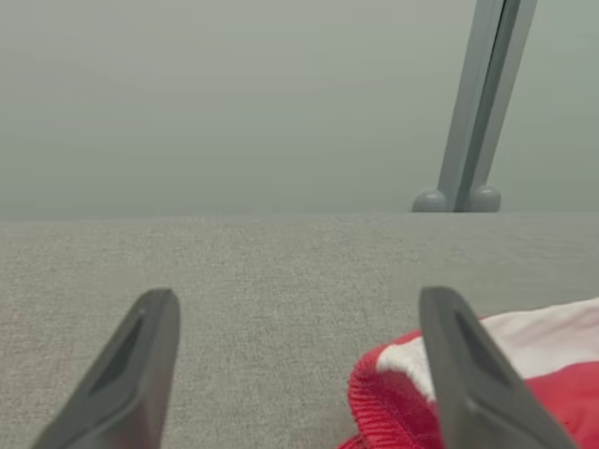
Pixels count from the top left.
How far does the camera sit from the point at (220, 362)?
The point at (220, 362) sits about 24.0 cm away.
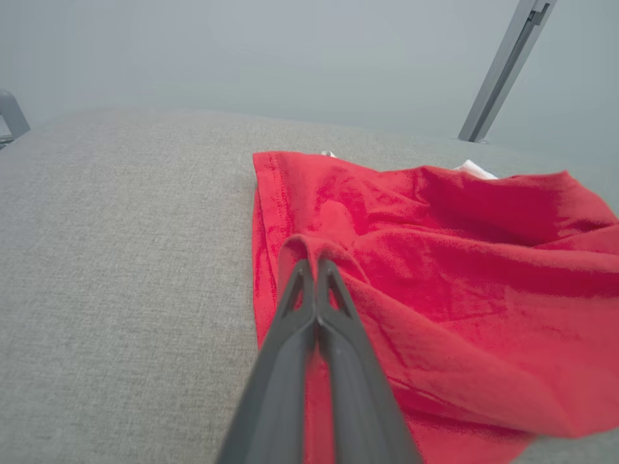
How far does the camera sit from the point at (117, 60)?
The point at (117, 60) sits about 60.7 cm away.
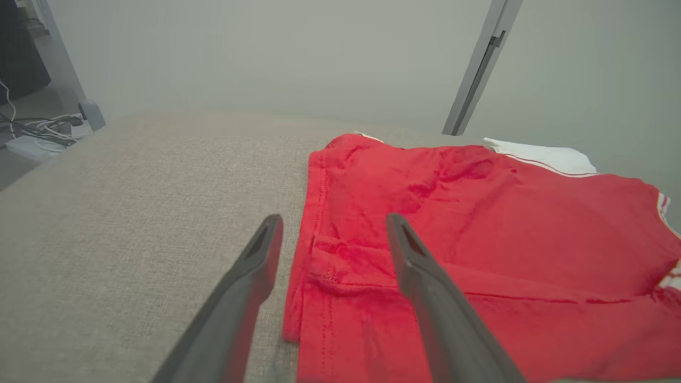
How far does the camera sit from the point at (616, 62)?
The point at (616, 62) sits about 59.5 cm away.
